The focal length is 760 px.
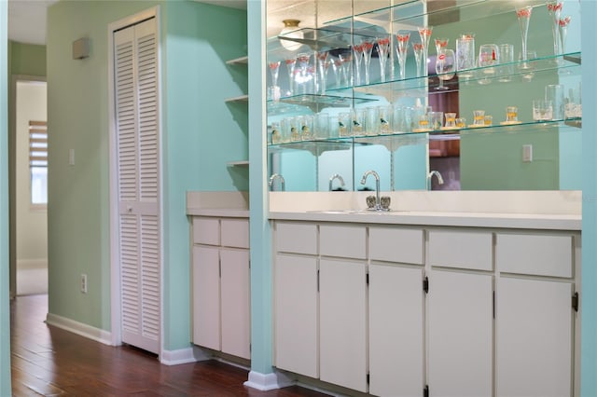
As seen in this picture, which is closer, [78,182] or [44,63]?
[78,182]

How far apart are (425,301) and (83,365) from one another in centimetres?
228

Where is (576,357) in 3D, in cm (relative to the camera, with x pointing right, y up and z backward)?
(98, -56, -270)

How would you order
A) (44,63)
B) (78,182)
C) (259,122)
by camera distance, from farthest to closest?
(44,63) → (78,182) → (259,122)

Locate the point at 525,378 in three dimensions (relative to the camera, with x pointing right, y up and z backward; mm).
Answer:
(844, -671, -2840)

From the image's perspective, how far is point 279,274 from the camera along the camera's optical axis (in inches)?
154

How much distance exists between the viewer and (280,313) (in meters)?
3.92

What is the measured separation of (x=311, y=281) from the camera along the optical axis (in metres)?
3.73

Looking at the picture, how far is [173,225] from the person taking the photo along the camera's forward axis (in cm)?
457

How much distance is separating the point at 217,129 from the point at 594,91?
8.74ft

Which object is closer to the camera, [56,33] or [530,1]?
[530,1]

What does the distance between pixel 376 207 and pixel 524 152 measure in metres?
0.85

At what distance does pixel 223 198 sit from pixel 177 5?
1.20 meters

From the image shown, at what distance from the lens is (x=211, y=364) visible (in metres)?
4.51

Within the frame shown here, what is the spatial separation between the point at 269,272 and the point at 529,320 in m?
1.53

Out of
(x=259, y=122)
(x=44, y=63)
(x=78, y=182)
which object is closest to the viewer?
(x=259, y=122)

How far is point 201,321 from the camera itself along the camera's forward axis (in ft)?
14.9

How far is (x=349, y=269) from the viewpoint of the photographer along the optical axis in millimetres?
3525

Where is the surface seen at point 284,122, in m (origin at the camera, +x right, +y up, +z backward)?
(-0.07, 0.41, -4.10)

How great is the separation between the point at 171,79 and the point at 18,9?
2216 mm

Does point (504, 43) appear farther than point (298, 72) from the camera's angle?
No

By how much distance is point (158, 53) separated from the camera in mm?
4590

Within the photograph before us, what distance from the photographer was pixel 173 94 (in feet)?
15.0
